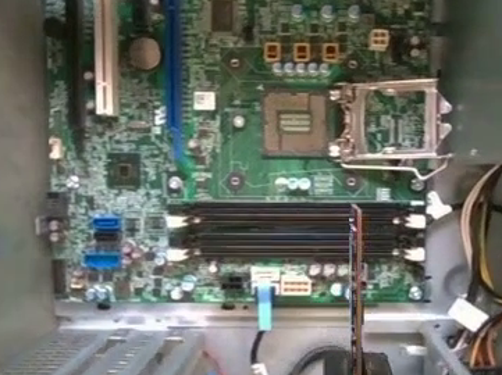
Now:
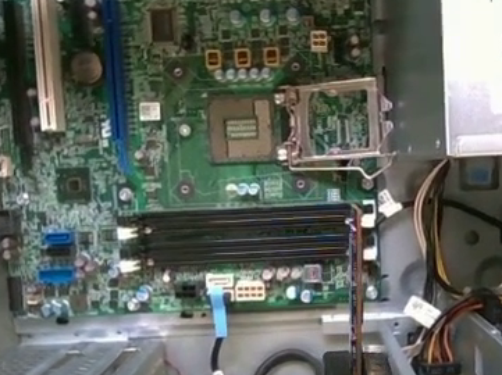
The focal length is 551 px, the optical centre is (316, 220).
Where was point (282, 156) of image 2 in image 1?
[335, 152]
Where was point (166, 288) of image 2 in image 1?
[210, 278]
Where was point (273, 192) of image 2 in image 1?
[323, 188]
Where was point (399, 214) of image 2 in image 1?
[448, 216]
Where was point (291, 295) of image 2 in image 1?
[335, 292]
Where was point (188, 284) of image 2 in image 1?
[234, 275]
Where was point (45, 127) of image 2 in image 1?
[100, 110]
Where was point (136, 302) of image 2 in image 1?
[180, 291]
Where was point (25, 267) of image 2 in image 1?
[70, 250]
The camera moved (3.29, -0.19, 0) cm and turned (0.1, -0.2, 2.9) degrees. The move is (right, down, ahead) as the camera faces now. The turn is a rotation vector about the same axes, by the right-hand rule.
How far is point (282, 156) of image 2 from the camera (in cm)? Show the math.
Same point in image 1: (335, 152)
Lens distortion: small
Corrected for the turn = (335, 152) rotated by (-0.1, 0.2, -2.9) degrees = (333, 152)
Shift in x = 333 - 282 = 51 px
Pixels from centre = 333 - 316 = 17 px
Depth = (focal length · move right - pixels from centre · move ahead) / shift = (551 · 3.29 - 17 · 0) / 51 = (1812.79 - 0) / 51 = 1812.79 / 51 = 35.5 cm
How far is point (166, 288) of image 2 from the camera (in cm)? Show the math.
Same point in image 1: (210, 278)
Lens distortion: small
Corrected for the turn = (210, 278) rotated by (-0.1, 0.2, -2.9) degrees = (215, 284)
Shift in x = 215 - 166 = 49 px
Pixels from centre = 215 - 316 = -101 px
Depth = (focal length · move right - pixels from centre · move ahead) / shift = (551 · 3.29 - (-101) · 0) / 49 = (1812.79 - 0) / 49 = 1812.79 / 49 = 37.0 cm
